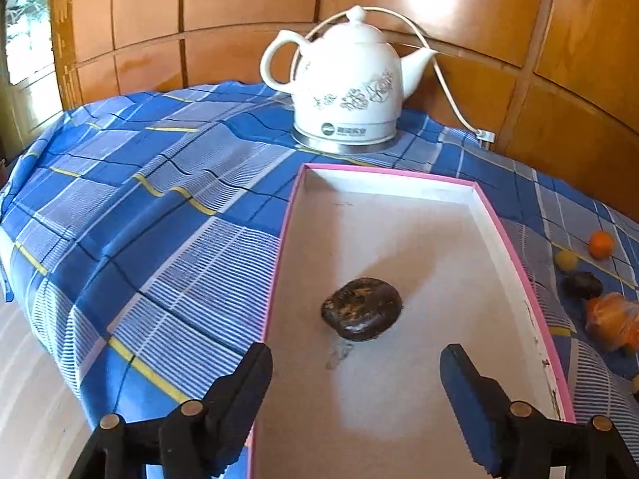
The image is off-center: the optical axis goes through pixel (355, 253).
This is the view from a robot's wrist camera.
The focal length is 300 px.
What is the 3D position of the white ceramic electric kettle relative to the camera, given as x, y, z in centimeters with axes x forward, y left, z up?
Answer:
[31.2, 0.5, 21.6]
